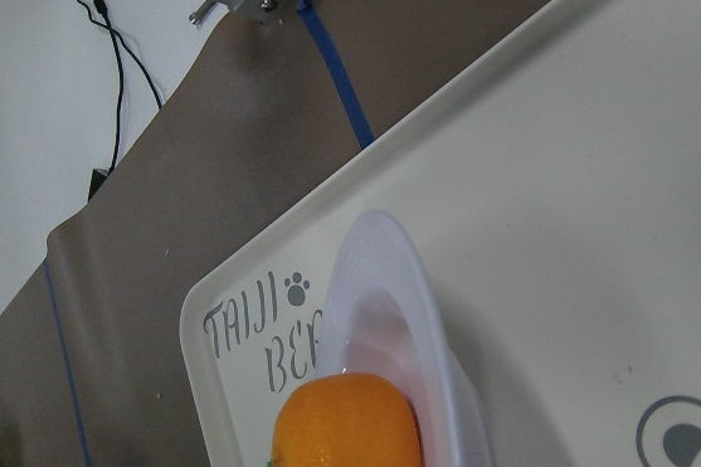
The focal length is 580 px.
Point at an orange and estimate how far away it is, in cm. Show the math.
Location: (345, 466)
Endpoints: (272, 458), (420, 458)
Apparent size = 420 − 272 = 148 px
True size ≈ 5.2 cm
Depth = focal length × true size / apparent size = 580 × 5.2 / 148 = 20.4 cm
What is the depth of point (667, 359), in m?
0.214
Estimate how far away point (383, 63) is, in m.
0.301
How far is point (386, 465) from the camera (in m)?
0.198
